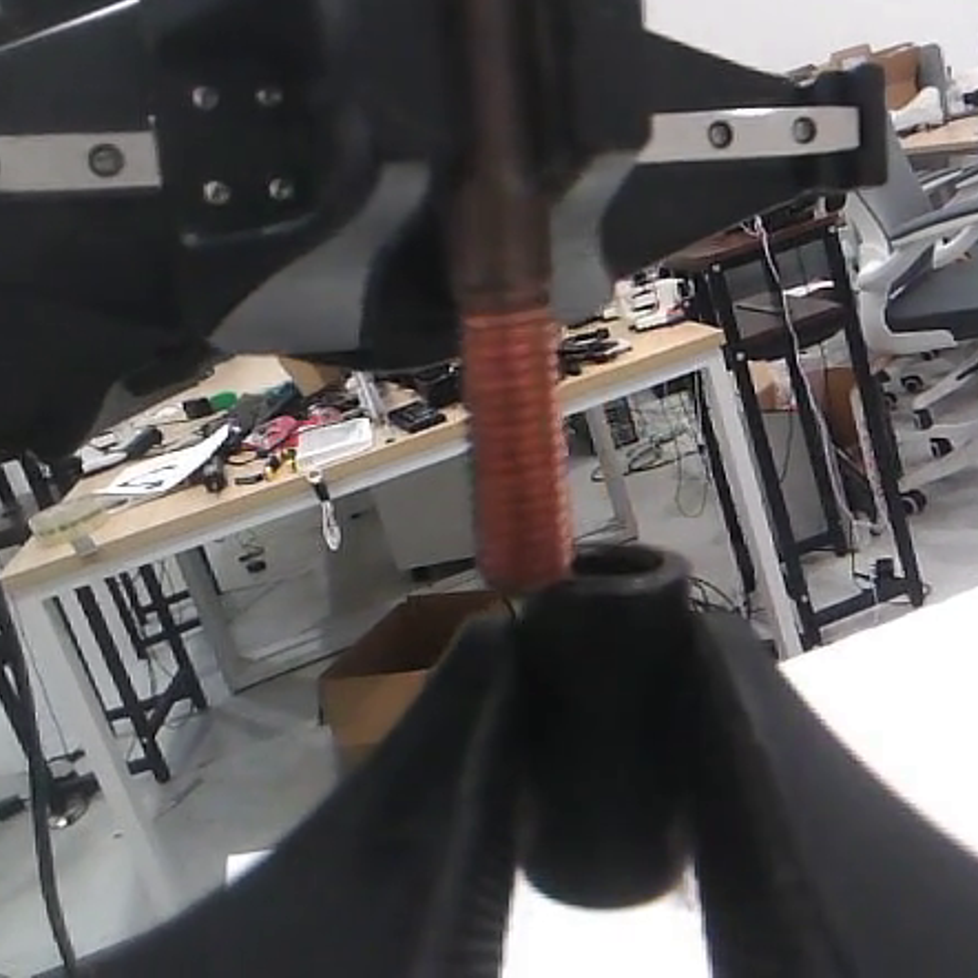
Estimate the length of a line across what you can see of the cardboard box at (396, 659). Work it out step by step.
True size ≈ 37.7 cm
Edge pixels: (331, 731), (456, 594)
Size in pixels = √((456 − 331)² + (731 − 594)²) = 185 px
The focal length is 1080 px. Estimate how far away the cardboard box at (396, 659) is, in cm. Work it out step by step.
Depth = focal length × true size / size in pixels = 1080 × 37.7 / 185 = 220.1 cm
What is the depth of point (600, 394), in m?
1.830
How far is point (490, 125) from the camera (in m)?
0.083
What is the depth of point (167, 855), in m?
2.194
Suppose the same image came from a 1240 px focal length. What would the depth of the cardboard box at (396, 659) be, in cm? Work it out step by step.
Depth = focal length × true size / size in pixels = 1240 × 37.7 / 185 = 252.7 cm
